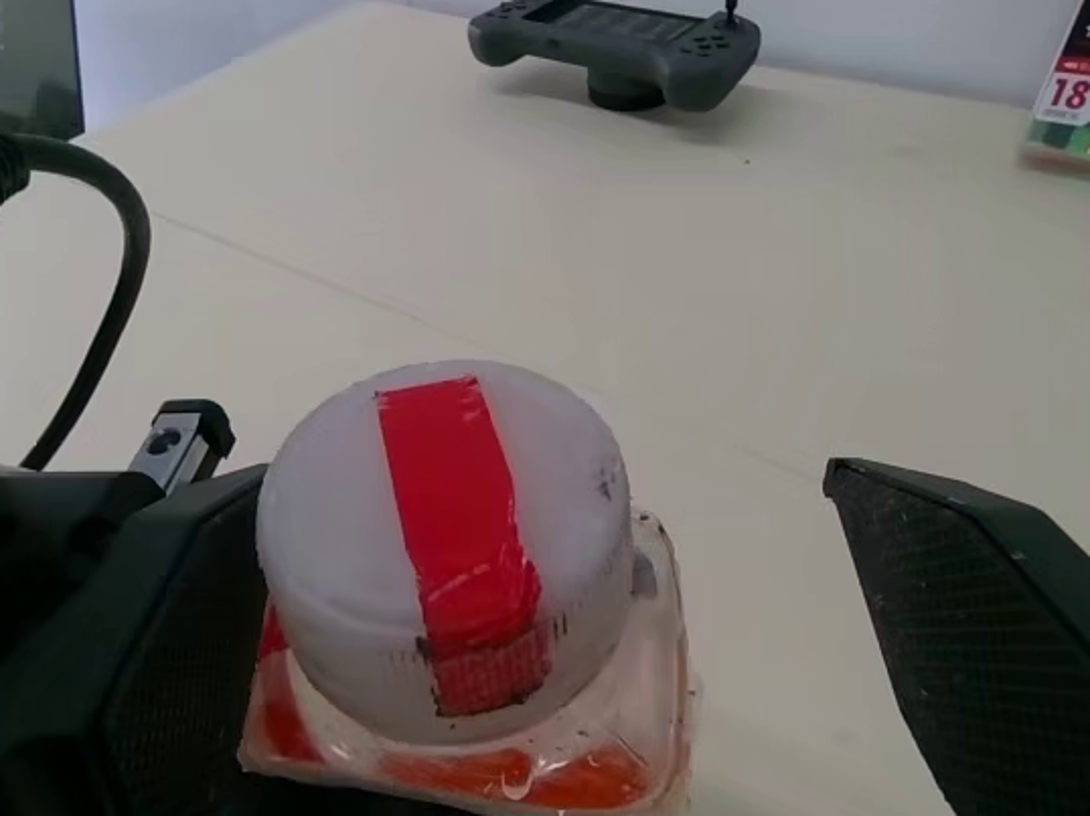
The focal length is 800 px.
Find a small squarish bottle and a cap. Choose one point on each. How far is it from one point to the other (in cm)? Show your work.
Small squarish bottle: pixel (475, 646), depth: about 7.6 cm
Cap: pixel (442, 523), depth: about 7.7 cm
Offset in the image plane: about 1.2 cm
Depth offset = 7.7 - 7.6 = 0.1 cm
Total distance = sqrt(offset in the image plane^2 + depth offset^2) = sqrt(1.2^2 + 0.1^2) = 1.2 cm
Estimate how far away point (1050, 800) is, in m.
0.063
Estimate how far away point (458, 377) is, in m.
0.088
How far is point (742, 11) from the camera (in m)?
0.612
